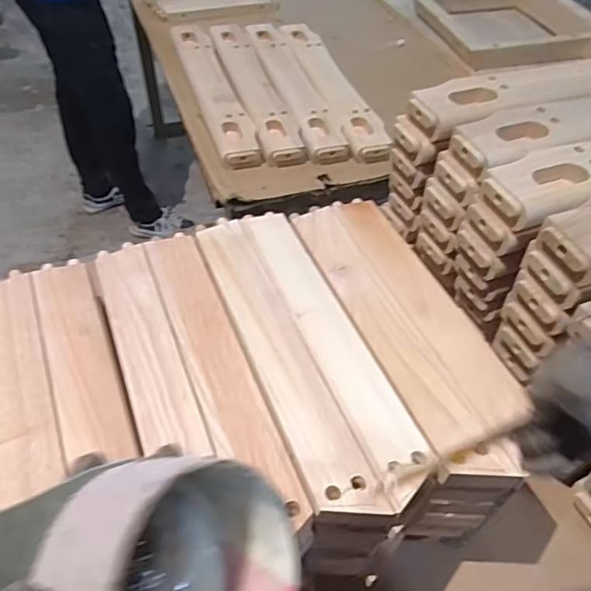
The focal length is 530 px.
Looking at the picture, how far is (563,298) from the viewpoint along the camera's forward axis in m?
0.46

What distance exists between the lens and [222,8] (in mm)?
1237

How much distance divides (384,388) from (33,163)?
207.7cm

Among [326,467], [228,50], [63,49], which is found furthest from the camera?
[63,49]

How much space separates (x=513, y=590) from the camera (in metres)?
0.48

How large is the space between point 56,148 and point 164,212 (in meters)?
0.62

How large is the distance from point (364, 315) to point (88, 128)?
4.848 feet

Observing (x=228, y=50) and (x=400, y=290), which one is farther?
(x=228, y=50)

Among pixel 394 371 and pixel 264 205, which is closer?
pixel 394 371

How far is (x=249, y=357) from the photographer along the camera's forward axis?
40.2cm

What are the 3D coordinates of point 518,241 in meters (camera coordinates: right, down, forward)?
(0.203, -0.049, 0.486)

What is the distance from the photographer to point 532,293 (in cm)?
48.1

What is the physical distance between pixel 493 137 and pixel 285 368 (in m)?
0.33

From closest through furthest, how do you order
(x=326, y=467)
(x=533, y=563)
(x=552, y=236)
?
(x=326, y=467), (x=552, y=236), (x=533, y=563)

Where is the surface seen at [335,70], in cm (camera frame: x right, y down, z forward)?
(7.9, -44.3, 105.2)

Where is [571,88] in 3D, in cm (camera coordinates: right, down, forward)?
(30.9, -23.2, 59.9)

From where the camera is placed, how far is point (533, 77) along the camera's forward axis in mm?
605

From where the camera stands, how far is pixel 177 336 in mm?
414

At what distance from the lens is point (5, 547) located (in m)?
0.18

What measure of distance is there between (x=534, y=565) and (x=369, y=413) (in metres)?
0.27

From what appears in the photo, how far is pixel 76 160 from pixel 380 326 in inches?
66.07

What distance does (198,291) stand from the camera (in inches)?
17.54

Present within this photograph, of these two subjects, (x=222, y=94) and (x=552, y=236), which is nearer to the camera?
(x=552, y=236)
